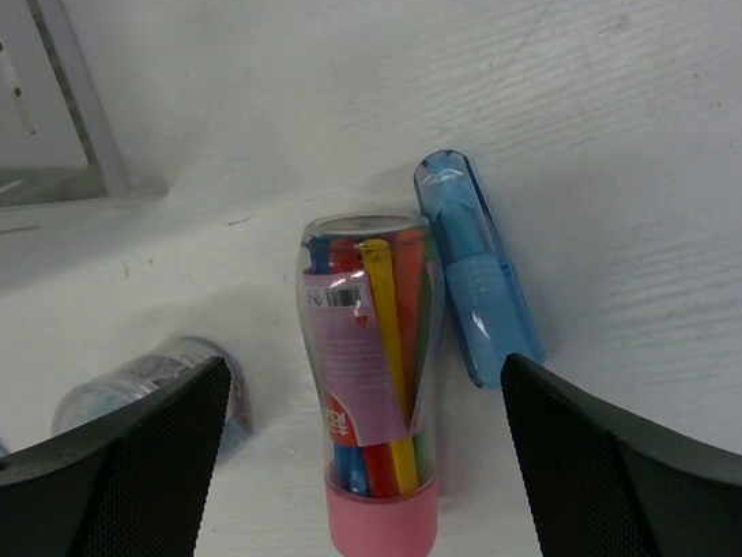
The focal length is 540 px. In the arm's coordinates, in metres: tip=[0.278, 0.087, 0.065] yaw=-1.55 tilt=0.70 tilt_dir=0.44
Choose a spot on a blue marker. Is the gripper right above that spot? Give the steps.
Blue marker: at (475, 286)
Going straight down, the gripper lands at: (379, 342)
Error right in the image ≈ 0.023 m
Error up in the image ≈ 0.012 m
Image right, in the arm's axes = (cos(yaw), sin(yaw)) = (cos(-1.55), sin(-1.55)) = (0.021, -1.000)
Image up, in the arm's axes = (-sin(yaw), cos(yaw)) = (1.000, 0.021)
Move = error right × image right + error up × image up = 0.023 × (0.021, -1.000) + 0.012 × (1.000, 0.021) = (0.012, -0.023) m
New position = tip + move = (0.278, 0.087) + (0.012, -0.023) = (0.290, 0.064) m
Distance to move = √(0.012² + (-0.023)²) = 0.026 m
Lined up (within 0.02 m)? 0.026 ≥ 0.02, so no
